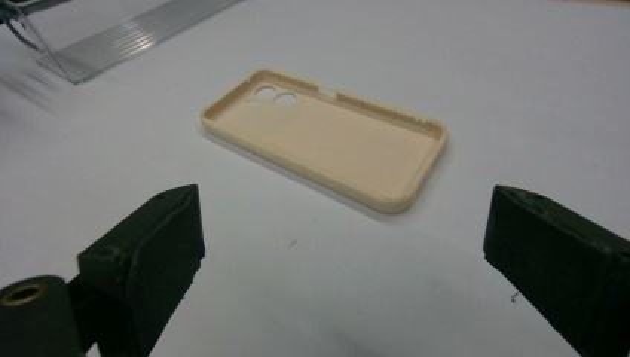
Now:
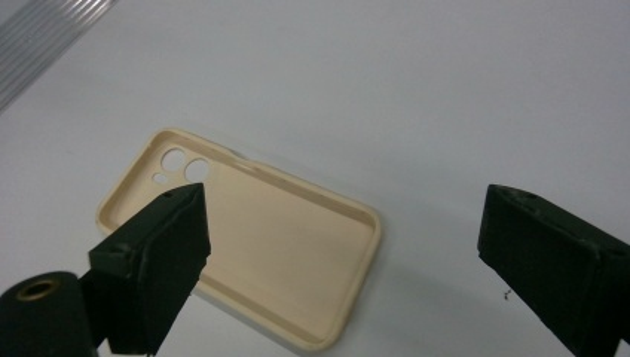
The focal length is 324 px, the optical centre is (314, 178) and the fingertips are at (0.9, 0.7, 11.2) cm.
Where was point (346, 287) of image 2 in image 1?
[414, 176]
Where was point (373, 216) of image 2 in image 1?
[440, 127]
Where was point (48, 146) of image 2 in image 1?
[162, 79]
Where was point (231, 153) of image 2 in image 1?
[316, 88]
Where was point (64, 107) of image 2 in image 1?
[178, 60]
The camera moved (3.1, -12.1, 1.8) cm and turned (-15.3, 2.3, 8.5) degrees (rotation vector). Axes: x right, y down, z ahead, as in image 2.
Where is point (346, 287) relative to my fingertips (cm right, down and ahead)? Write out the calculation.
Same point in image 1: (414, 176)
Lens distortion: small
Without the rotation = (414, 176) rotated by (15.3, -2.3, -8.5) degrees = (396, 73)
Parallax in y = 73 - 287 = -214 px
Pixels from centre = 73 - 178 = -105 px
Depth = (focal length × move down - pixels from centre × move ahead) / parallax = (324 × (-12.1) - (-105) × 1.8) / (-214) = (-3920.4 - (-189)) / (-214) = -3731.4 / (-214) = 17.4 cm
Right of the camera = (x - centre x) × depth / focal length = (346 - 314) × 17.4 / 324 = 1.7 cm
Down from the camera = (y - centre y) × depth / focal length = (287 - 178) × 17.4 / 324 = 5.9 cm
Offset = (right, down, depth) - fingertips = (1.7, 5.9, 17.4) - (0.9, 0.7, 11.2) = (0.8, 5.2, 6.2) cm
Between the fingers? no
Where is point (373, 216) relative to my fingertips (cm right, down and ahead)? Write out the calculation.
Same point in image 1: (440, 127)
Lens distortion: small
Without the rotation = (440, 127) rotated by (15.3, -2.3, -8.5) degrees = (420, 15)
Parallax in y = 15 - 216 = -201 px
Pixels from centre = 15 - 178 = -163 px
Depth = (focal length × move down - pixels from centre × move ahead) / parallax = (324 × (-12.1) - (-163) × 1.8) / (-201) = (-3920.4 - (-293.4)) / (-201) = -3627 / (-201) = 18.0 cm
Right of the camera = (x - centre x) × depth / focal length = (373 - 314) × 18.0 / 324 = 3.3 cm
Down from the camera = (y - centre y) × depth / focal length = (216 - 178) × 18.0 / 324 = 2.1 cm
Offset = (right, down, depth) - fingertips = (3.3, 2.1, 18.0) - (0.9, 0.7, 11.2) = (2.4, 1.4, 6.8) cm
Between the fingers? no
